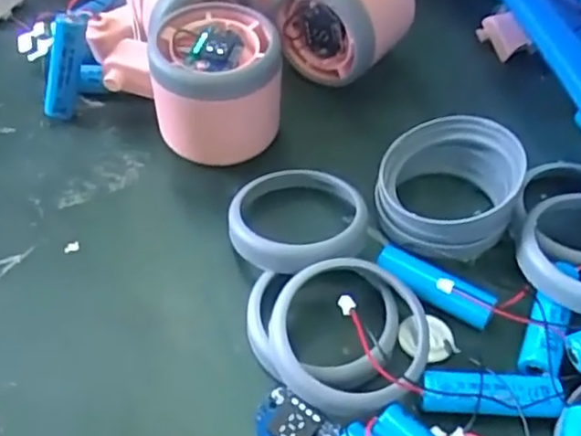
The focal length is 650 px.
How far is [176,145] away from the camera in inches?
11.87

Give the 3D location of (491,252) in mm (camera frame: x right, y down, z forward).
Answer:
(87, 15, 280)

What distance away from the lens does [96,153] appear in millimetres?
309

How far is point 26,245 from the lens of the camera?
273 mm

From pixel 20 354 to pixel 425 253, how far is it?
16.2 cm

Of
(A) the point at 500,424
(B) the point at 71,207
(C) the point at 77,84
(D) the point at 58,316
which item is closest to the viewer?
(A) the point at 500,424

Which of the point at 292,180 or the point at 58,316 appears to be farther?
the point at 292,180

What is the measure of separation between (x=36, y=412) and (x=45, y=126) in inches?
5.75

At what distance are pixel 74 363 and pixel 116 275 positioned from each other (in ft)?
0.134

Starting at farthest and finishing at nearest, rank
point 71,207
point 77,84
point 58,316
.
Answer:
point 77,84
point 71,207
point 58,316

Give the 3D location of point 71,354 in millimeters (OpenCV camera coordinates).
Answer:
(-82, 51, 247)

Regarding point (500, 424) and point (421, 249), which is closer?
point (500, 424)

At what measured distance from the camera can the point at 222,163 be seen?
0.310m

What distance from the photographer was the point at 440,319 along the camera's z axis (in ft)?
0.838

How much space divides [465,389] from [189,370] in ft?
0.333

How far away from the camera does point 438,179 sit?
0.308 m

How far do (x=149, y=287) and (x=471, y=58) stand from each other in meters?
0.219

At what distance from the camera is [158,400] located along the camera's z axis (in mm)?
241

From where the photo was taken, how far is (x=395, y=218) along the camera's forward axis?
10.43 inches

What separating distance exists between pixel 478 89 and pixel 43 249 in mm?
234

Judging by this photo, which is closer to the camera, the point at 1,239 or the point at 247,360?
the point at 247,360

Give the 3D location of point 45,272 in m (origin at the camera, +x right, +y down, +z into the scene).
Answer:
(-0.101, 0.022, 0.269)

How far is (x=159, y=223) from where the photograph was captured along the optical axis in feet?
0.941
